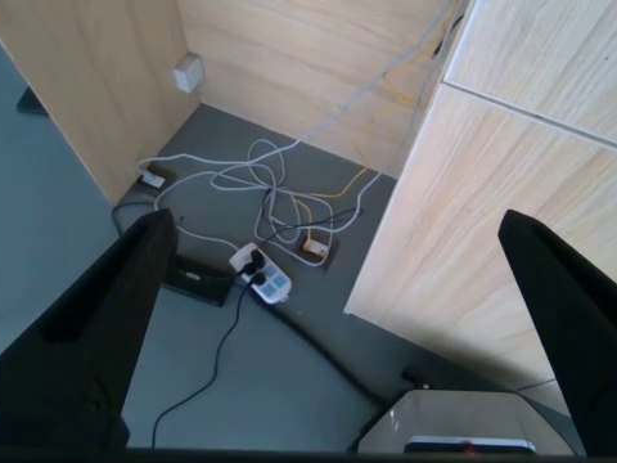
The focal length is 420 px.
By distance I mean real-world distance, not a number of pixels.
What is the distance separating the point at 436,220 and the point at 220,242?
0.619 meters

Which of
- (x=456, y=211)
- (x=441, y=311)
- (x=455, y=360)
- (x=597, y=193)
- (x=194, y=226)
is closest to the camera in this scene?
(x=597, y=193)

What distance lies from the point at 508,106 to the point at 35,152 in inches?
46.47

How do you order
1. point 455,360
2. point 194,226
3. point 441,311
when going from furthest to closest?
1. point 194,226
2. point 455,360
3. point 441,311

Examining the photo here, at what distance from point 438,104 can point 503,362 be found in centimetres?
61.4

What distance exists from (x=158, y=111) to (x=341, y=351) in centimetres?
74.3

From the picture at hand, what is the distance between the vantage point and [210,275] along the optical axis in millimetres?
1014

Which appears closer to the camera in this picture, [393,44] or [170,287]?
[393,44]

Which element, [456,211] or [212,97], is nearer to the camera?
[456,211]

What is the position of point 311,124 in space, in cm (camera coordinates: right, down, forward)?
(0.8, -28.2, 113.2)

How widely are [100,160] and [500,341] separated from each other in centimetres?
92.1

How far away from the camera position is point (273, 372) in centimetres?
94.1

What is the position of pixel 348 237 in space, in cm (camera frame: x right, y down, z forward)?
(10.3, 1.5, 109.1)

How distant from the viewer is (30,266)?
0.999 meters

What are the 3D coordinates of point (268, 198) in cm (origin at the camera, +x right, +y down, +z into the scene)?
(-10.5, -8.5, 111.5)

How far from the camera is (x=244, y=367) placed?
3.086ft

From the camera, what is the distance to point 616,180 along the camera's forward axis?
0.410 metres

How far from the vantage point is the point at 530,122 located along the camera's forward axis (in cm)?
40.0

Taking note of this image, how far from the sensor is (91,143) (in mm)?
940

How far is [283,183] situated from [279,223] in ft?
0.389

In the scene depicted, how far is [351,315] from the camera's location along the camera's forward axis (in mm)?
1006

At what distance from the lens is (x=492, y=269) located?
1.994ft
